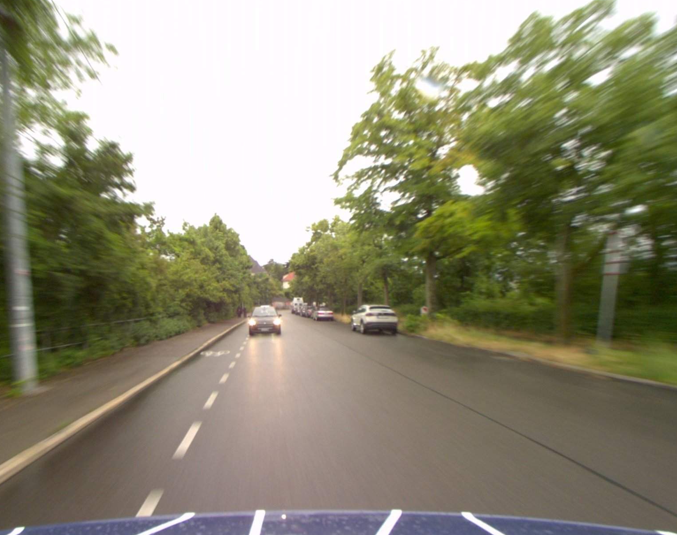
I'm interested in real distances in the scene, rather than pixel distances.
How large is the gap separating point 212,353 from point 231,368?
3743 millimetres

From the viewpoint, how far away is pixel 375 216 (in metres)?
20.5

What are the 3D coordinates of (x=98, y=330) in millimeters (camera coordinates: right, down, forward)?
(-7443, 1888, 11151)

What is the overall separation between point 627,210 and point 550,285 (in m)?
9.66

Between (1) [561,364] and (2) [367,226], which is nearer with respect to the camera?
(1) [561,364]

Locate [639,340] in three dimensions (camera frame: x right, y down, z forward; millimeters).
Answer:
(8721, 2302, 13926)

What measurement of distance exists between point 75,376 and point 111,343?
138 inches

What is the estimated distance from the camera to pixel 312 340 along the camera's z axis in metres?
18.0

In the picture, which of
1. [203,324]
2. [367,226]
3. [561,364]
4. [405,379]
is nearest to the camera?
[405,379]

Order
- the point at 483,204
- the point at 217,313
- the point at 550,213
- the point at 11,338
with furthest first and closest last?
the point at 217,313 → the point at 483,204 → the point at 550,213 → the point at 11,338

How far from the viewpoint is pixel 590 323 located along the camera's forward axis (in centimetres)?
1624

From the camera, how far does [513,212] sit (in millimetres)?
13240

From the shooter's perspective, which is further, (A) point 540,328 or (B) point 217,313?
(B) point 217,313

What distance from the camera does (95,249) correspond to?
8590 millimetres

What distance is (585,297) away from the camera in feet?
58.5

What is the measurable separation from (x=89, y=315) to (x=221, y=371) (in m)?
4.78

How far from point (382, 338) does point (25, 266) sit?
1521cm

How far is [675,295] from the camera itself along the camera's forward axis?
1612 centimetres

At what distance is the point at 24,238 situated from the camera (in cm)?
673

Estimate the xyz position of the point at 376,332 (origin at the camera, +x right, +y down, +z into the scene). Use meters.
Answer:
(1.90, 3.80, 23.90)

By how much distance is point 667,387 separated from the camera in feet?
26.5

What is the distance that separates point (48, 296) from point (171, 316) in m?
12.1
